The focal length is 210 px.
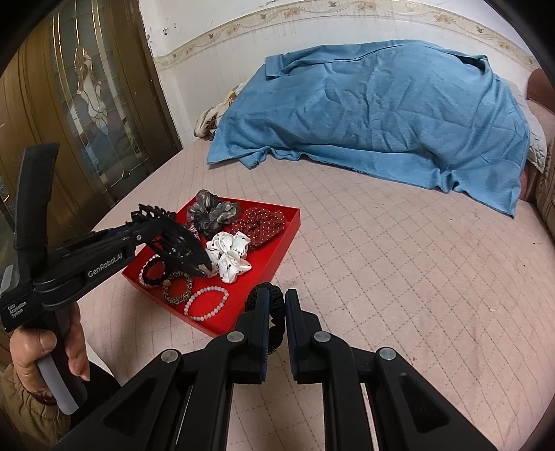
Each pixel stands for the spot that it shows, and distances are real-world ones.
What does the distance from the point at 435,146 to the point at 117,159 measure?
1292mm

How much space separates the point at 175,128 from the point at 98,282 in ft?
4.198

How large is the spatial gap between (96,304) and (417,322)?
54.6 cm

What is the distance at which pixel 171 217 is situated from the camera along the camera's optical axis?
21.0 cm

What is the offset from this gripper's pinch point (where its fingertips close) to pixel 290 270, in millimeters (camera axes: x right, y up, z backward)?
(23, -8, -176)

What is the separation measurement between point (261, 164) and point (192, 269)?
1.426ft

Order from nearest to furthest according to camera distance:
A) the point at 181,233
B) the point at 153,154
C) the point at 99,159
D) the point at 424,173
the point at 181,233 → the point at 424,173 → the point at 99,159 → the point at 153,154

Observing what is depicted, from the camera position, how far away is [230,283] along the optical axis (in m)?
0.296

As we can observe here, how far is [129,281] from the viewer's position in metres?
0.309

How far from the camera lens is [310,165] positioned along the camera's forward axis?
52.9 centimetres

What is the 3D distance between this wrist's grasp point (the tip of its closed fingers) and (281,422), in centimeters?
15.4

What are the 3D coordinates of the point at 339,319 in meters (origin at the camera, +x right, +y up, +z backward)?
(0.080, -0.098, -0.240)

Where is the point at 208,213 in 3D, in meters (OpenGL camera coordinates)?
(-0.115, 0.046, -0.361)

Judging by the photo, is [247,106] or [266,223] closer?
[266,223]

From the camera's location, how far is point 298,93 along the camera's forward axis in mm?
525

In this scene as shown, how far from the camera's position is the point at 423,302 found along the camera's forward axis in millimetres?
227

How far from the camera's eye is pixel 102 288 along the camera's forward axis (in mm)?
328

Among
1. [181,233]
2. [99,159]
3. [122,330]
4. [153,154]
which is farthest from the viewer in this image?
[153,154]

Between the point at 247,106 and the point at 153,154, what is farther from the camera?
the point at 153,154

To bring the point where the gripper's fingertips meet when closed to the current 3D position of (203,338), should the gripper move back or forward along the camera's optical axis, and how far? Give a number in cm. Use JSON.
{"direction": "forward", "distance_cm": 11.3}

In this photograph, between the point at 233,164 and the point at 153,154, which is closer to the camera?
the point at 233,164

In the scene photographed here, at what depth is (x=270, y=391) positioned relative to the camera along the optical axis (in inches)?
7.35

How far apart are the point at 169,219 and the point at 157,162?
1112mm

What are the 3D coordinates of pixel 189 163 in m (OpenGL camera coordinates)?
(-0.299, 0.268, -0.676)

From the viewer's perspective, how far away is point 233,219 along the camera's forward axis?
0.365 m

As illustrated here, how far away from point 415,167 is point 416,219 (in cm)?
19.2

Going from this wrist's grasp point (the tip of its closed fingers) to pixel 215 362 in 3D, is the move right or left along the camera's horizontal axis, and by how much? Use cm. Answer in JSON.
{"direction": "left", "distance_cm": 2.0}
